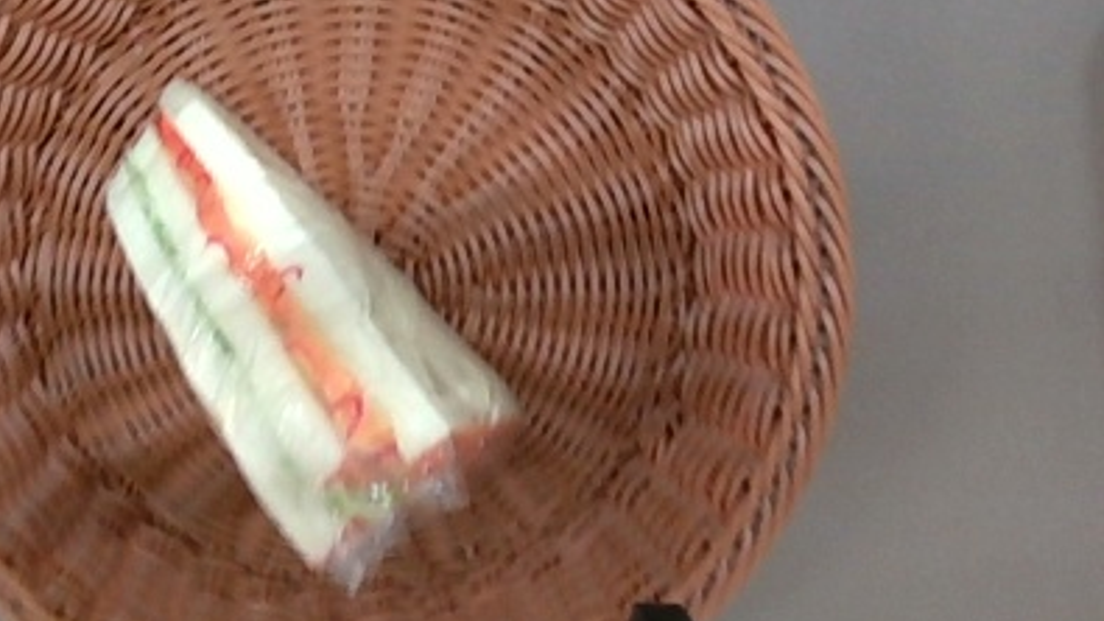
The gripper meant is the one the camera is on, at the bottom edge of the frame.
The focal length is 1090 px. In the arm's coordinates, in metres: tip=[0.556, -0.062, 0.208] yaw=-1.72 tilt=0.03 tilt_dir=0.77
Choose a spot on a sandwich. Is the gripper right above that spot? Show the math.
Sandwich: pixel (294, 328)
Where the gripper would land: (353, 443)
Offset right in the image ≈ -0.015 m
Offset up in the image ≈ 0.022 m
Image right, in the arm's axes = (cos(yaw), sin(yaw)) = (cos(-1.72), sin(-1.72)) = (-0.149, -0.989)
Image up, in the arm's axes = (-sin(yaw), cos(yaw)) = (0.989, -0.149)
Move = offset right · image right + offset up · image up = -0.015 · (-0.149, -0.989) + 0.022 · (0.989, -0.149) = (0.024, 0.012) m
New position = tip + move = (0.556, -0.062) + (0.024, 0.012) = (0.580, -0.050) m
Distance to move = √(0.024² + 0.012²) = 0.027 m
Lined up (within 0.02 m)? 0.027 ≥ 0.02, so no
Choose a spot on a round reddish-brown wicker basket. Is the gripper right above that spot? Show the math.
Round reddish-brown wicker basket: pixel (672, 90)
Where the gripper would land: (353, 443)
Offset right in the image ≈ 0.094 m
Offset up in the image ≈ 0.081 m
Image right, in the arm's axes = (cos(yaw), sin(yaw)) = (cos(-1.72), sin(-1.72)) = (-0.149, -0.989)
Image up, in the arm's axes = (-sin(yaw), cos(yaw)) = (0.989, -0.149)
Move = offset right · image right + offset up · image up = 0.094 · (-0.149, -0.989) + 0.081 · (0.989, -0.149) = (0.066, -0.105) m
New position = tip + move = (0.556, -0.062) + (0.066, -0.105) = (0.622, -0.167) m
Distance to move = √(0.066² + (-0.105)²) = 0.124 m
Lined up (within 0.02 m)? 0.124 ≥ 0.02, so no
